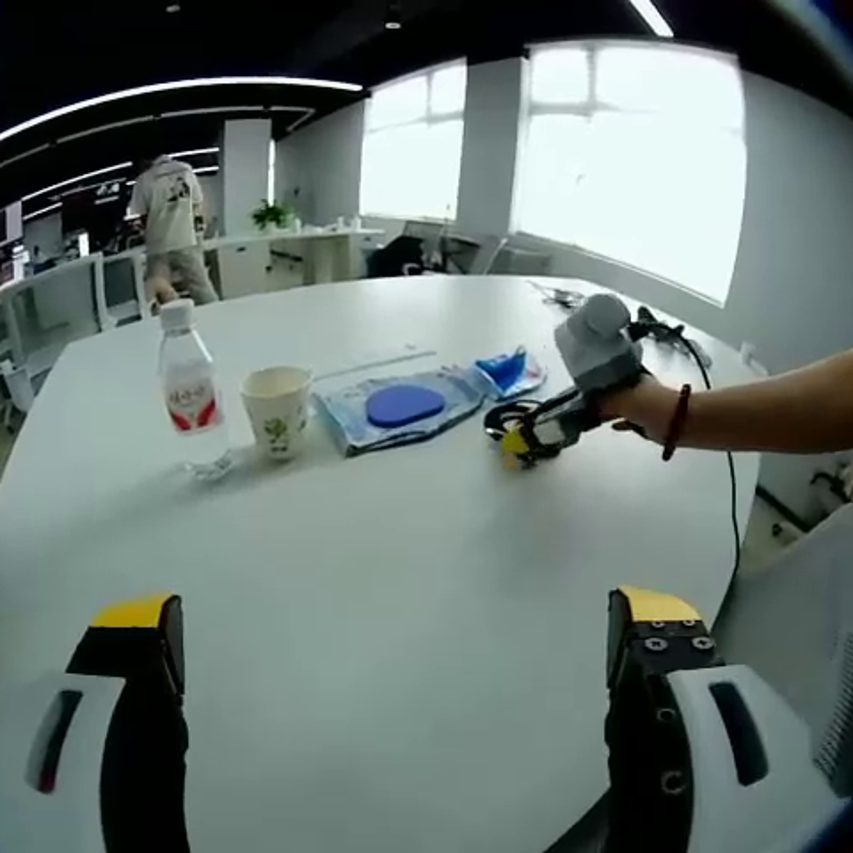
Operator: Panning which way, left or right, would be sensible if you want the bottle located at (187,368) centred in the shot?
Robot: Left.
Operator: Which way must the camera pan, right or left, for the bottle located at (187,368) to arrive at the middle of the frame?
Robot: Left.
